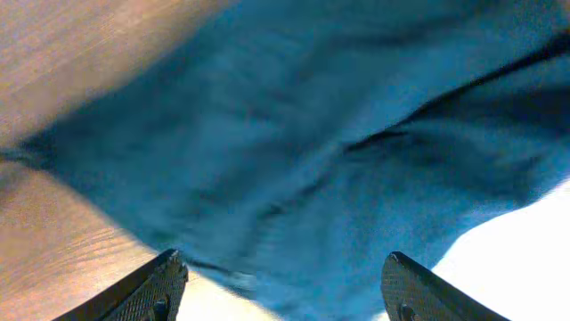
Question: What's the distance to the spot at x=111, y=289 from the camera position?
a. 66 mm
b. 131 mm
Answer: a

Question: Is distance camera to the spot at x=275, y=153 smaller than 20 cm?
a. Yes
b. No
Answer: b

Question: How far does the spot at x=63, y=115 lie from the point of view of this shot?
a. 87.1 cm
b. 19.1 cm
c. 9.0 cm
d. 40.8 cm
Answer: d

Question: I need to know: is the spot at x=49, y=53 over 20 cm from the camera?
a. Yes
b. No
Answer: a

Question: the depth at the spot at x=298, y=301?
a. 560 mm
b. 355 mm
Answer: b

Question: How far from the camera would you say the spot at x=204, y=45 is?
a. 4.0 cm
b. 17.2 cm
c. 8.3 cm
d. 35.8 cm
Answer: d

